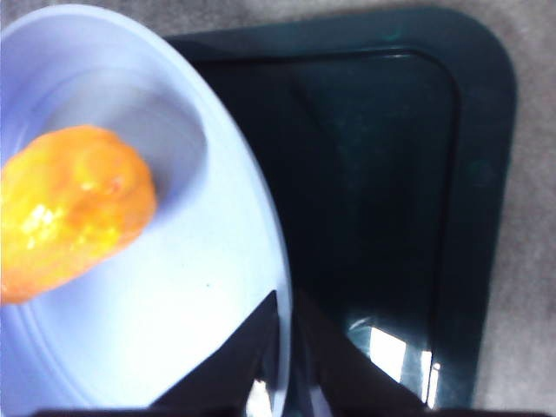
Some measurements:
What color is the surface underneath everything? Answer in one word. Gray
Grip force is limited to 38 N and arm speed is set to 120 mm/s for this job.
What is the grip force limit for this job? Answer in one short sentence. The grip force limit is 38 N.
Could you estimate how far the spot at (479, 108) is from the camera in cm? 10.2
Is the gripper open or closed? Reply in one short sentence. The gripper looks closed, with its jaws together at the rim of the dish.
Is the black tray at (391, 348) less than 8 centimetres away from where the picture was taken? no
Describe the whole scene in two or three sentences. A shiny, lumpy orange object sits in a pale, round dish on the left. The dish overlaps a dark tray with rounded corners, which rests on a gray surface. Dark gripper jaws are at the bottom, by the rim of the dish.
